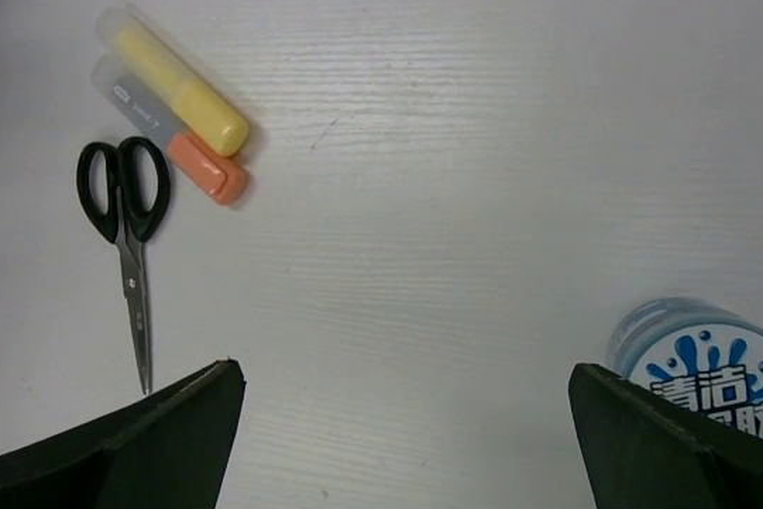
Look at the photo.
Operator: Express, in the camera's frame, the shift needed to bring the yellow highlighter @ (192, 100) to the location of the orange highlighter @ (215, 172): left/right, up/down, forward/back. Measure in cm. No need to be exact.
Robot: right: 1; down: 4; forward: 0
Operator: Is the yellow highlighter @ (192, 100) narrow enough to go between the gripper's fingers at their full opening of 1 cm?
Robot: Nope
